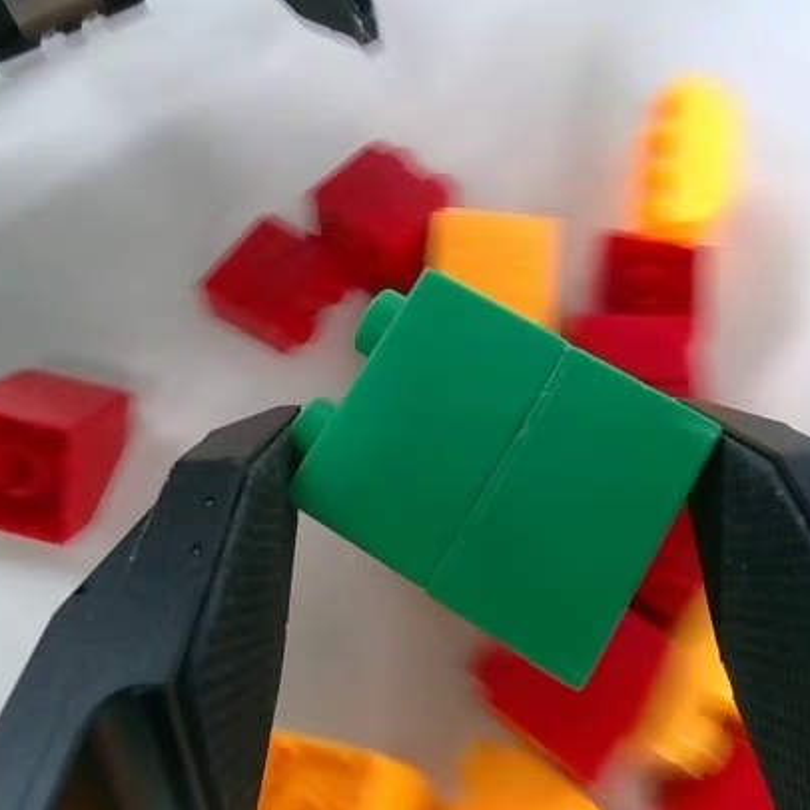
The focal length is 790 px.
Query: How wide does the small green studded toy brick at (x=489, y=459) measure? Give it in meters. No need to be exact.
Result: 0.04
